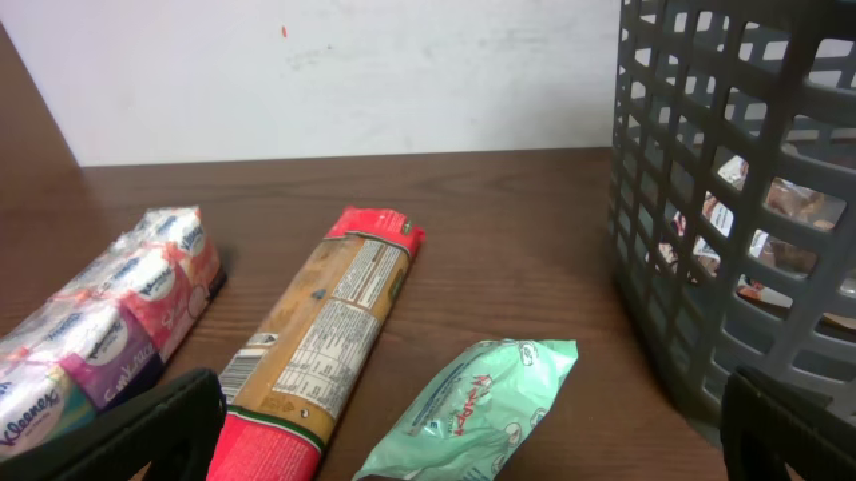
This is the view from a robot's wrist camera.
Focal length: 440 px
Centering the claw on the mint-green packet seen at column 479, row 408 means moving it 0.026 metres right and 0.104 metres down.
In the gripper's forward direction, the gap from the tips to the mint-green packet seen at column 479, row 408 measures 0.092 metres.
